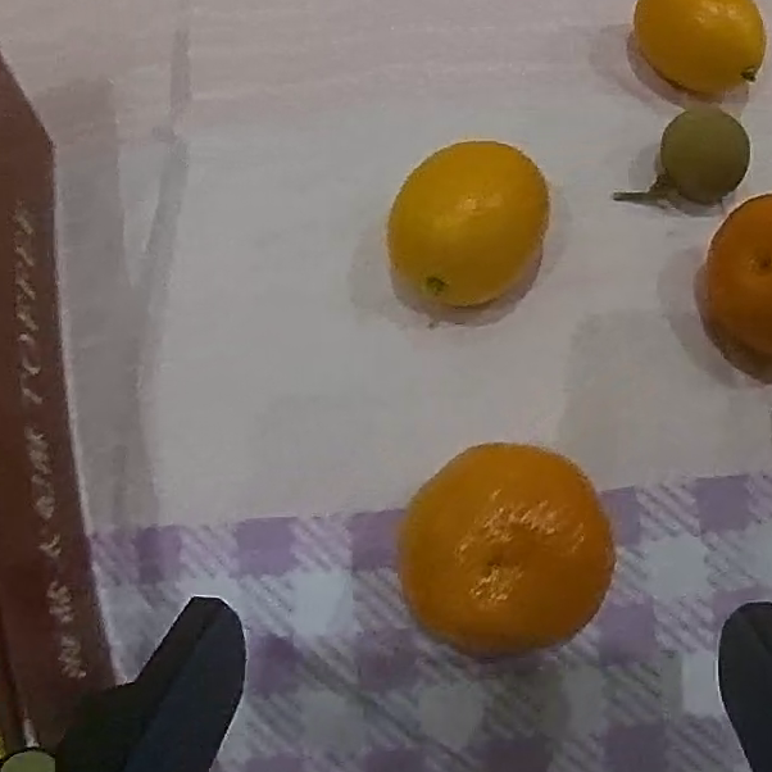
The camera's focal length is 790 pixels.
(1) From this photo, how wide is the orange?
Solution: The orange has a width of 0.041 meters.
